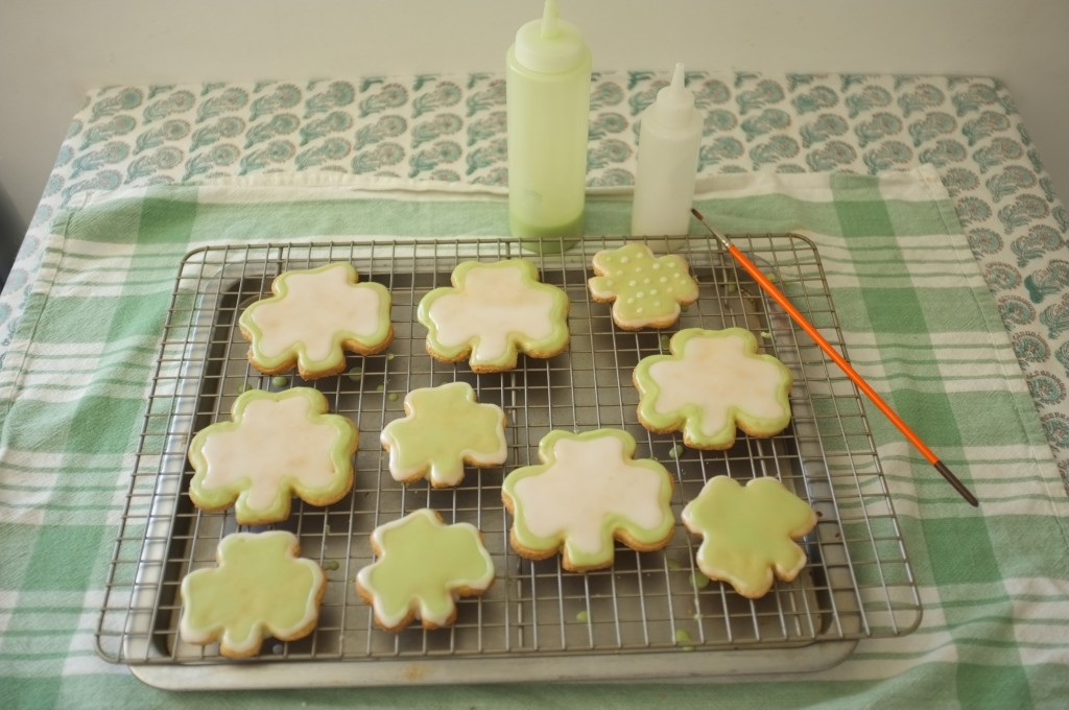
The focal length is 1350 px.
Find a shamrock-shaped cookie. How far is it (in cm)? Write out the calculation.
Pixel: (589, 499)
Edges: (505, 505), (670, 493)
Span in the image = √((670 - 505)² + (505 - 493)²) = 165 px
Physical span ≈ 8.3 cm
Distance from the camera = focal length × physical span / span in the image = 1350 × 8.3 / 165 = 67.9 cm
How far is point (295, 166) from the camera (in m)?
0.89
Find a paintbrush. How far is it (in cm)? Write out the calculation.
Pixel: (838, 360)
Edges: (693, 209), (977, 503)
Span in the image = √((977 - 693)² + (503 - 209)²) = 409 px
Physical span ≈ 22.2 cm
Distance from the camera = focal length × physical span / span in the image = 1350 × 22.2 / 409 = 73.3 cm
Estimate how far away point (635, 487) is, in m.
0.69
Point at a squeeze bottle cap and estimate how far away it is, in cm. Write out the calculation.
Pixel: (674, 101)
Edges: (671, 127), (680, 63)
Span in the image = √((680 - 671)² + (127 - 63)²) = 65 px
Physical span ≈ 3.6 cm
Distance from the camera = focal length × physical span / span in the image = 1350 × 3.6 / 65 = 74.8 cm
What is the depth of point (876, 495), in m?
0.70
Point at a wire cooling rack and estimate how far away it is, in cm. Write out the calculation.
Pixel: (532, 402)
Edges: (135, 479), (885, 498)
Span in the image = √((885 - 135)² + (498 - 479)²) = 750 px
Physical span ≈ 38.7 cm
Distance from the camera = focal length × physical span / span in the image = 1350 × 38.7 / 750 = 69.7 cm
